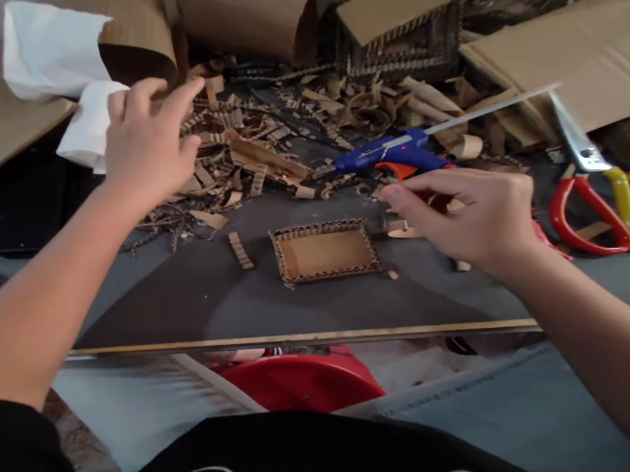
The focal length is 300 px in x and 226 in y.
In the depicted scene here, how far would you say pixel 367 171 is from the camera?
38.0 cm

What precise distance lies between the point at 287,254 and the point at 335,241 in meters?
0.05

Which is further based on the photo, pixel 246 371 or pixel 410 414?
pixel 246 371

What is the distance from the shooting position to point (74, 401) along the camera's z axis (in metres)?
0.30

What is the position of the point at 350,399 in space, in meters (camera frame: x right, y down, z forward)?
(0.061, 0.371, 0.486)

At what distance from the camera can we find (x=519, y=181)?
0.757 feet

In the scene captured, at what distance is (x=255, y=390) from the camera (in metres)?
0.45

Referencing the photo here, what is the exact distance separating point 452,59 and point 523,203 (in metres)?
0.31

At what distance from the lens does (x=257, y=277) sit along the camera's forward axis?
0.30 meters

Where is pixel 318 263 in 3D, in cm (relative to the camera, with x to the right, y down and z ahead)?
(0.2, 3.9, 31.3)

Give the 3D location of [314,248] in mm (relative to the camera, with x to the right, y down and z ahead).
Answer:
(-2, 19, 319)

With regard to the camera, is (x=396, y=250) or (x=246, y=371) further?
(x=246, y=371)

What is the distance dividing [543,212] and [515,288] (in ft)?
0.56

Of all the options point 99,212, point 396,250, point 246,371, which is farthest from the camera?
point 246,371

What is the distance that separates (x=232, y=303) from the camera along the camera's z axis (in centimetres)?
28.4

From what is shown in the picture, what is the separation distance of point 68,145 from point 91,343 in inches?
12.58

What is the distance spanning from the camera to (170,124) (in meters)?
0.26

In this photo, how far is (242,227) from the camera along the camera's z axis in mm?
330

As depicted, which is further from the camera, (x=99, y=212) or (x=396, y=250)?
(x=396, y=250)

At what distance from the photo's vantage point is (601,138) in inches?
17.04

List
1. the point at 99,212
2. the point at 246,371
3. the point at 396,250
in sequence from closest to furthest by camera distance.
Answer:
the point at 99,212 < the point at 396,250 < the point at 246,371

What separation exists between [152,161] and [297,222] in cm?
16.3

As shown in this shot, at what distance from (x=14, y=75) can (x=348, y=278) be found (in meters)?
0.48
